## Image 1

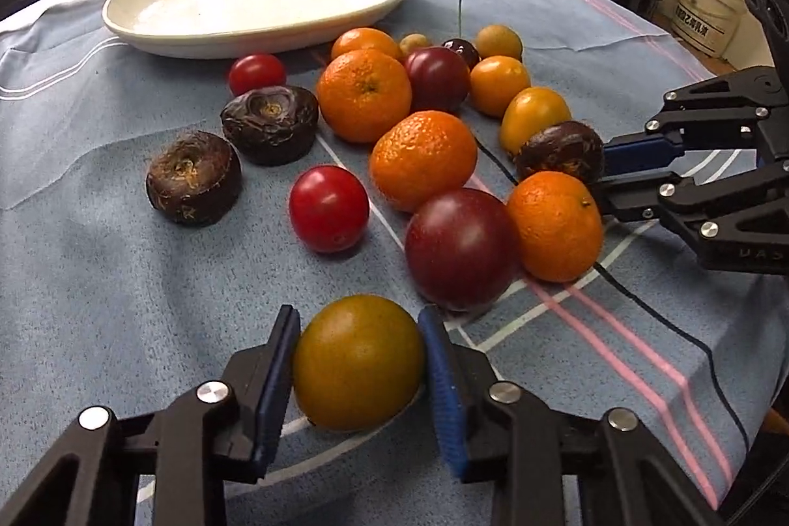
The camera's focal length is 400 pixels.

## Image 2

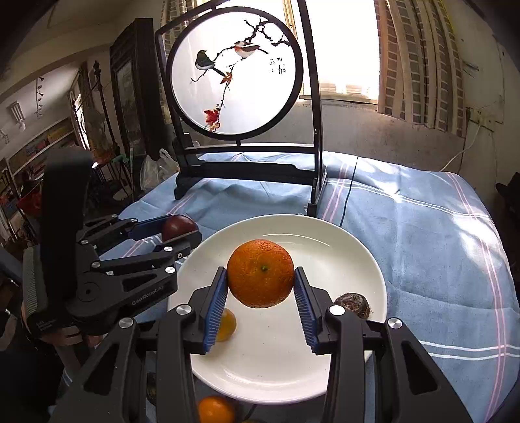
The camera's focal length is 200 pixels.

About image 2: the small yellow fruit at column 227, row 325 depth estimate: 179 millimetres
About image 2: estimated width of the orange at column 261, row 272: 39 millimetres
